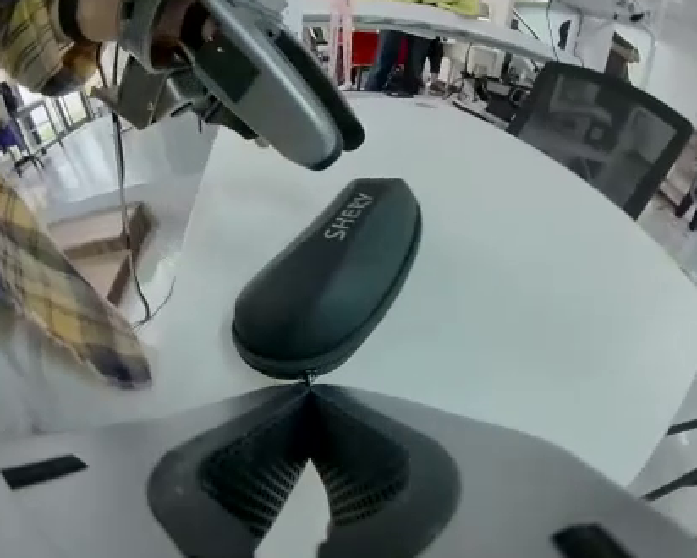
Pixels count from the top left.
please estimate depth for pixel (520, 344)
=> Maybe 17.4 centimeters.
Which is closest to the camera between pixel (217, 200) and pixel (518, 168)?
=> Pixel (217, 200).
Looking at this photo, what's the depth of pixel (291, 26)?
=> It's roughly 47.8 centimeters from the lens.
If I drew a straight line from pixel (291, 26) to pixel (388, 350), how long would it be?
=> Straight line: 79.3 centimeters.
Estimate how far from the lens pixel (388, 350) is.
=> It's about 16.8 centimeters away.
